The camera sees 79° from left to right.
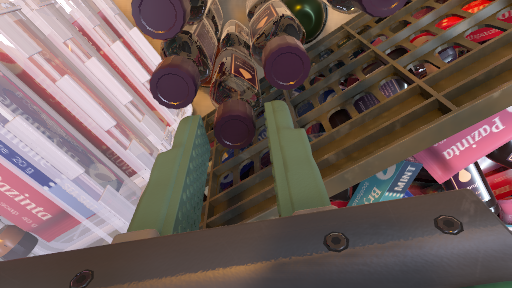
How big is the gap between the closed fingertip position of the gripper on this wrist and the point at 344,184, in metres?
0.066

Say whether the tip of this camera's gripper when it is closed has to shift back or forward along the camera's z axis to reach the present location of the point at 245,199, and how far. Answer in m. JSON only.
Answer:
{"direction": "forward", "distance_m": 0.044}

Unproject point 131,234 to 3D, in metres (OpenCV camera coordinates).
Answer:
(-0.033, 0.024, 0.083)

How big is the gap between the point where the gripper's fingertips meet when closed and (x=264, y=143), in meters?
0.088

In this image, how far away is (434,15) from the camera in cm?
22.8

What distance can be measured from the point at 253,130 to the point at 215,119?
0.019 m

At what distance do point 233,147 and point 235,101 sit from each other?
0.022m

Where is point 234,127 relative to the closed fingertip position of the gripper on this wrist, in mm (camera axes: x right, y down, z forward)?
(0, 1, -8)

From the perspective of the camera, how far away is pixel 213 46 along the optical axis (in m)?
0.195

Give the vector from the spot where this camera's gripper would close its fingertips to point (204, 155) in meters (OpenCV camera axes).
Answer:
(-0.013, 0.014, -0.013)

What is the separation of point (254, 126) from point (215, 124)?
18 millimetres

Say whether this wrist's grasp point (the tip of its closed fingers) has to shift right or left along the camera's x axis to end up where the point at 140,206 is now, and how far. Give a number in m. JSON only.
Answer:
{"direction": "left", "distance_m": 0.026}

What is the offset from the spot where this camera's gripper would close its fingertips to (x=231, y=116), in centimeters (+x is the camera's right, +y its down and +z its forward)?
(-0.1, -0.4, -1.1)

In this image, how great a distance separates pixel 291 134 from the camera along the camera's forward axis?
11.6 cm

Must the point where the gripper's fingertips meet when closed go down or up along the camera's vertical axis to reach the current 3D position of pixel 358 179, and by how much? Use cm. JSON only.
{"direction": "down", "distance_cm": 2.8}

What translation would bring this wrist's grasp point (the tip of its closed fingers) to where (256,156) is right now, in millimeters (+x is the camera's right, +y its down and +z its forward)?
(10, 18, 86)

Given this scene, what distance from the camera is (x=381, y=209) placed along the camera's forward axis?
0.207ft

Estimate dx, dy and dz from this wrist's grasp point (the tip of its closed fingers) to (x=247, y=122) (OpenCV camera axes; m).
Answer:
(0.006, -0.001, -0.009)

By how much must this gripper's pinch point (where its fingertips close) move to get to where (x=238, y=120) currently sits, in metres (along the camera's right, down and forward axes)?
(0.002, -0.002, -0.009)

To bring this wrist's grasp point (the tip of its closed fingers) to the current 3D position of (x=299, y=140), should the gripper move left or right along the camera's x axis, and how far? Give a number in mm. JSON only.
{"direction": "right", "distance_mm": 25}
